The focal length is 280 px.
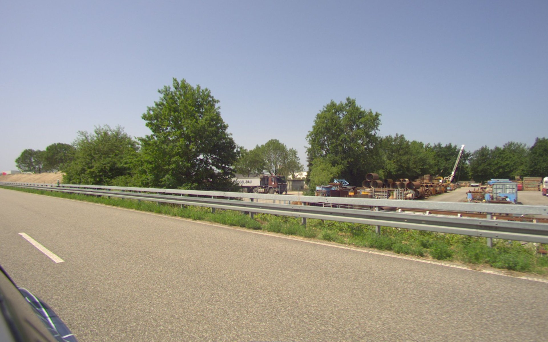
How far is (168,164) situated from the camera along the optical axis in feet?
56.9

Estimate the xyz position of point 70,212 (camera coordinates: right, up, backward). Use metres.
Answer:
(-7.81, -1.62, -11.16)

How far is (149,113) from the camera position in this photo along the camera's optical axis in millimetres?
18490

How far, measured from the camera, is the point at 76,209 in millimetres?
11986

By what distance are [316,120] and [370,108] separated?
29.7 feet

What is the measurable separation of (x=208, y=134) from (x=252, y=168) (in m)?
38.7

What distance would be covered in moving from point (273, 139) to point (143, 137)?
49681 millimetres

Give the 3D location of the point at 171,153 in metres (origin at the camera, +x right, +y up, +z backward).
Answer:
(-6.30, 1.01, -18.23)

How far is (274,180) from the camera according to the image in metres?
45.8

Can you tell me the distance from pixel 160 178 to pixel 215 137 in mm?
4314

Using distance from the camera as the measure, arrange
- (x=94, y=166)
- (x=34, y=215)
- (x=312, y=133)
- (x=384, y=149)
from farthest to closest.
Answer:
(x=384, y=149), (x=312, y=133), (x=94, y=166), (x=34, y=215)

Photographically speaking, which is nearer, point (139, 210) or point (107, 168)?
point (139, 210)

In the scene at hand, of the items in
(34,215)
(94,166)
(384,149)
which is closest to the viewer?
(34,215)

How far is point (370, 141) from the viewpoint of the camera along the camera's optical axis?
1930 inches

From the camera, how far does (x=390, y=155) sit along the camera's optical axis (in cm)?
6481

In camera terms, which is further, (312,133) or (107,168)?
(312,133)

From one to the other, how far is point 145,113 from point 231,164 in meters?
6.81

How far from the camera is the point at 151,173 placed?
16.7 meters

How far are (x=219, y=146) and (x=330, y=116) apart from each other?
97.3 ft

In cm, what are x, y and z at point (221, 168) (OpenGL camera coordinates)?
(-349, 9, -2054)

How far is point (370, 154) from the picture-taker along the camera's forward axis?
49736 mm

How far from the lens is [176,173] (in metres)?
18.1

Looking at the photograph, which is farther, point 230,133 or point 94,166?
point 94,166
